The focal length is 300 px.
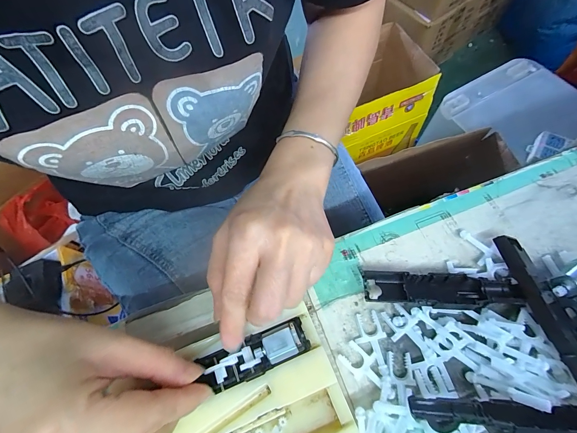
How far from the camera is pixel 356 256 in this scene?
236 mm

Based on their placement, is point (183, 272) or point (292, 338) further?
point (183, 272)

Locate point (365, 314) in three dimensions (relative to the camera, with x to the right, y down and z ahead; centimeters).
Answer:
(5.7, 7.2, 21.8)

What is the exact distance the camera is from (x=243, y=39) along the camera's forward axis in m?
0.184

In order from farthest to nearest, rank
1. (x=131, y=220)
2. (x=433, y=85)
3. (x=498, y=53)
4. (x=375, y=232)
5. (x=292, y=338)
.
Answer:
(x=498, y=53) > (x=433, y=85) > (x=131, y=220) > (x=375, y=232) > (x=292, y=338)

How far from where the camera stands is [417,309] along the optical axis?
0.677 feet

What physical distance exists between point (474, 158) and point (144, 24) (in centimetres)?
74.0

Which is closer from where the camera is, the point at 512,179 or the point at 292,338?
the point at 292,338

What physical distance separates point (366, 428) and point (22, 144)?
26.4 centimetres

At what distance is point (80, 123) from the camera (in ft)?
0.587

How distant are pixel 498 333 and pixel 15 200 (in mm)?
926

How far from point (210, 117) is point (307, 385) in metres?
0.193

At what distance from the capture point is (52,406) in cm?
11.9

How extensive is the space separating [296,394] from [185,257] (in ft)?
0.554

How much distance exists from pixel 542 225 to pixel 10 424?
0.341 metres

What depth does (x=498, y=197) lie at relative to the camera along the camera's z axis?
0.247 metres

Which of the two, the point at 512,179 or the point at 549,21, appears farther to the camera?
the point at 549,21

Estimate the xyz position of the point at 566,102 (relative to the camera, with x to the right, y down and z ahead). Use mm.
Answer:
(723, -296, 768)

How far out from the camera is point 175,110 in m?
0.204

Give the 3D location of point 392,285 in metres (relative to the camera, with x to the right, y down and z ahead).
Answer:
(0.075, 0.050, 0.211)

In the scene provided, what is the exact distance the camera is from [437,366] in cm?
19.6

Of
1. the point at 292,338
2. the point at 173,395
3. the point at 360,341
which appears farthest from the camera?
the point at 360,341

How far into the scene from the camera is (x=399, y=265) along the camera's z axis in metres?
0.229
